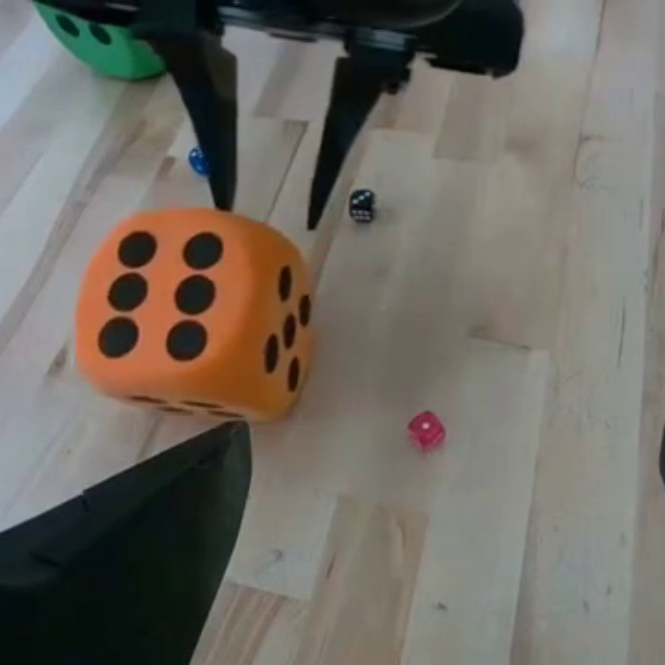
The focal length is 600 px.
Would a line sliding down from the top of the photo reach the green die at (119,56) before the orange die at (193,305)? yes
With view-space z negative in front of the camera, would the green die at (119,56) or the orange die at (193,305) have a z of greater magnitude? Answer the orange die at (193,305) or the green die at (119,56). the green die
Measured horizontally, which side edge of the photo is a shorter distance from the orange die at (193,305): left or right? left
